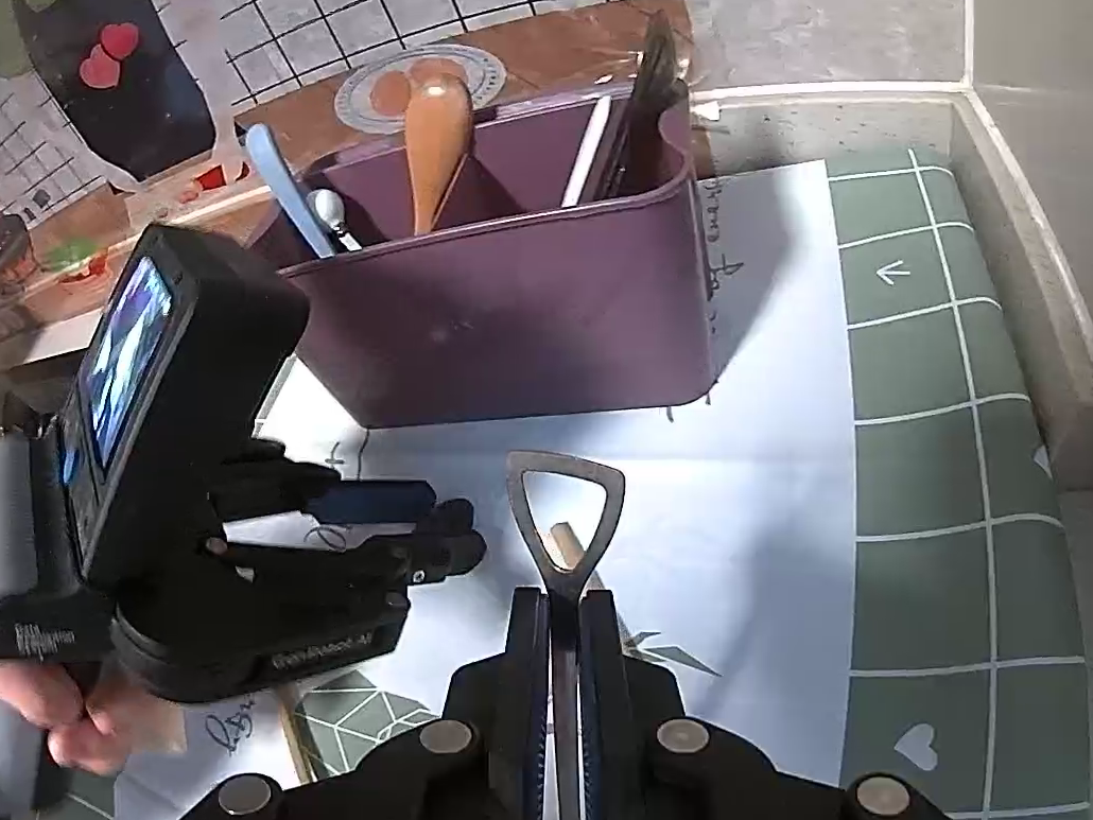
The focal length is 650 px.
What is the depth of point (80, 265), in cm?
52.6
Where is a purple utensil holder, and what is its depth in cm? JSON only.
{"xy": [534, 304], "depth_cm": 22.8}
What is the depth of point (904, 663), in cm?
17.9
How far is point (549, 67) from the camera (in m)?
0.318
